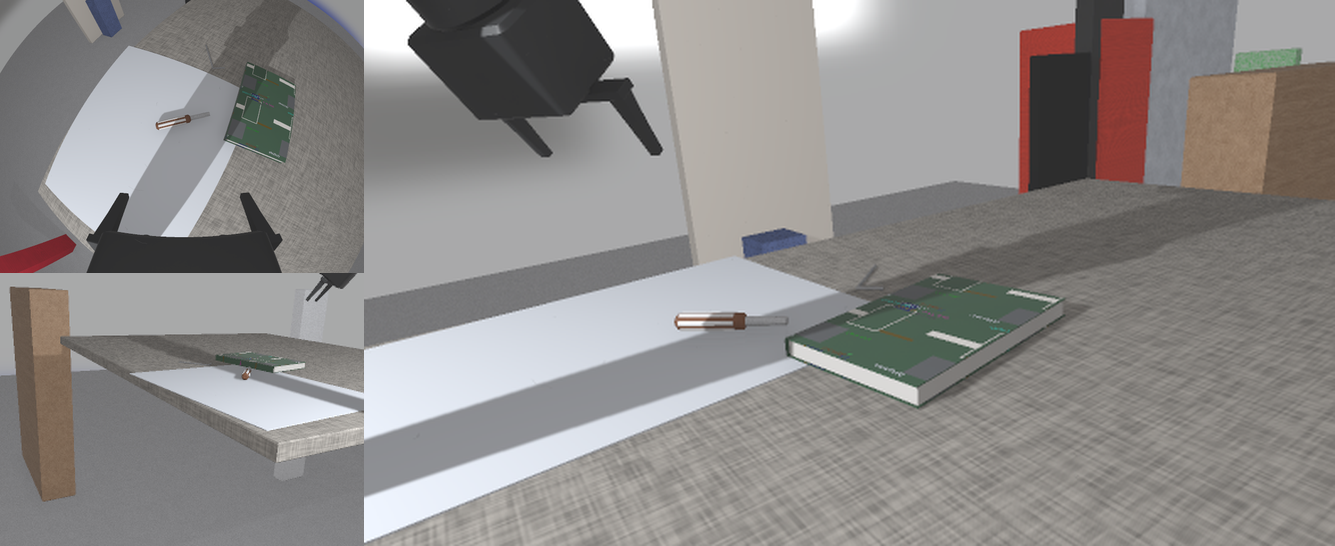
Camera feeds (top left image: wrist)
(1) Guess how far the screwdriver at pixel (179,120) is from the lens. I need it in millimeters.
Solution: Roughly 294 mm.
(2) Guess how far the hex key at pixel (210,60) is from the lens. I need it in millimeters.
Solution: Roughly 343 mm.
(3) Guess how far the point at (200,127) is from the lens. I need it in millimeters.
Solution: Roughly 307 mm.
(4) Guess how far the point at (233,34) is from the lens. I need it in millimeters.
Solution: Roughly 370 mm.
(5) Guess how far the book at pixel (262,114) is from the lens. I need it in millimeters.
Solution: Roughly 293 mm.
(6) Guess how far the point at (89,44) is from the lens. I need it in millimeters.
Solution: Roughly 1551 mm.
